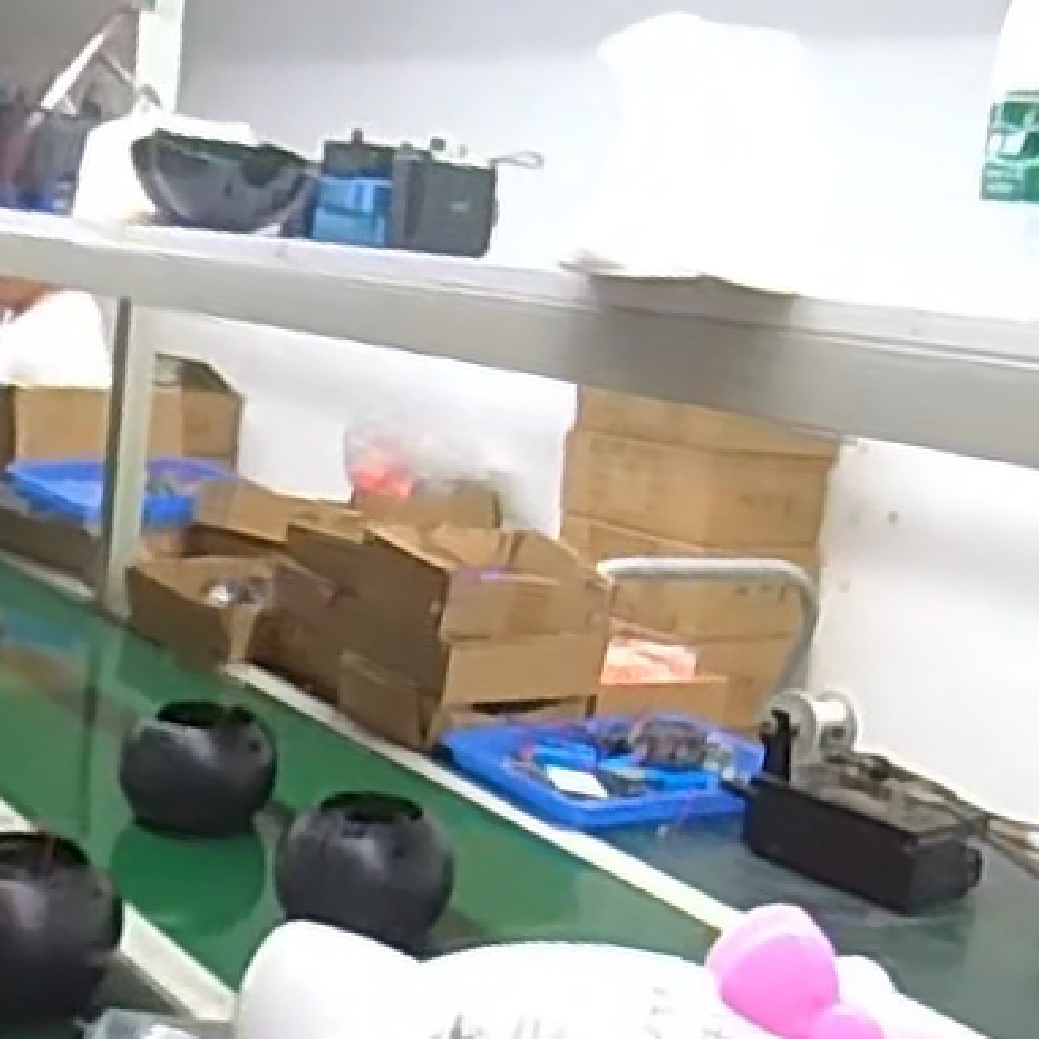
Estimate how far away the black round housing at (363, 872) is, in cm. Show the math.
Edge pixels: (271, 872), (455, 872)
Actual size ≈ 13.4 cm
Size in the image = 455 - 271 = 184 px
Focal length ≈ 1730 px
Distance = focal length × actual size / size in the image = 1730 × 13.4 / 184 = 126.0 cm
